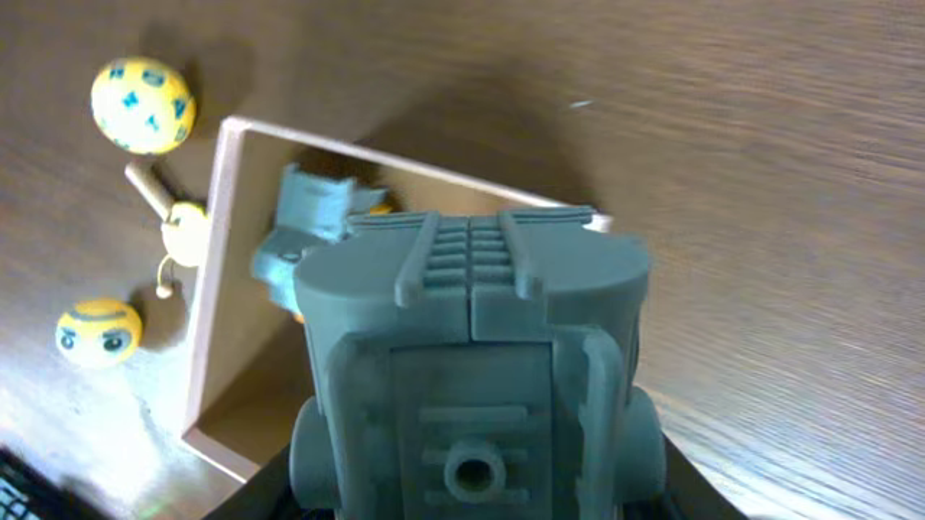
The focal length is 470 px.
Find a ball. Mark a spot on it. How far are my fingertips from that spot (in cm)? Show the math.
Where the fingertips would meet: at (457, 430), depth ≈ 9.5 cm
Ball: at (142, 103), depth ≈ 33.3 cm
Forward = object depth − fingertip depth = 33.3 − 9.5 = 23.8 cm
Right of the fingertips ≈ -22.6 cm
Down from the fingertips ≈ -14.6 cm
Distance = √(forward² + right² + down²) = √(23.8² + (-22.6)² + (-14.6)²) = 35.9 cm
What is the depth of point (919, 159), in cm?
21.8
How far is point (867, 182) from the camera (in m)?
0.23
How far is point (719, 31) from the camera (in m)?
0.24
